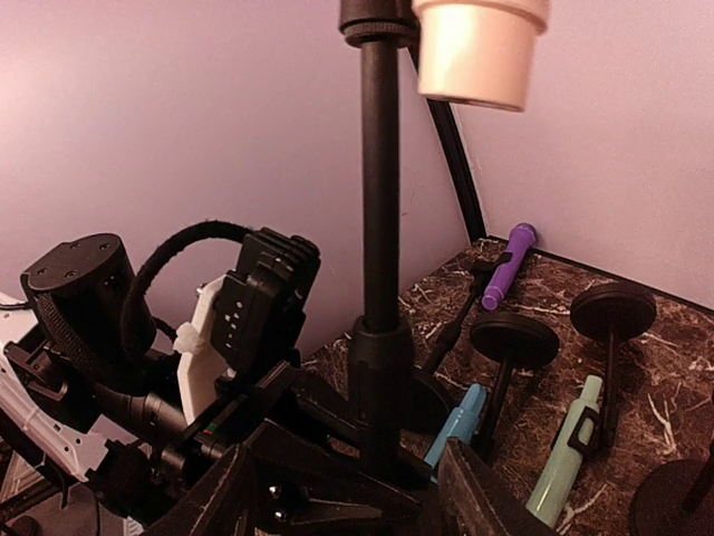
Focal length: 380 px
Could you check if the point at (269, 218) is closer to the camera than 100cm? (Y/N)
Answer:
Y.
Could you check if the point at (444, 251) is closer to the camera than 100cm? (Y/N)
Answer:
Y.
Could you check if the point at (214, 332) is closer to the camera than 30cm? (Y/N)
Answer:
Y.
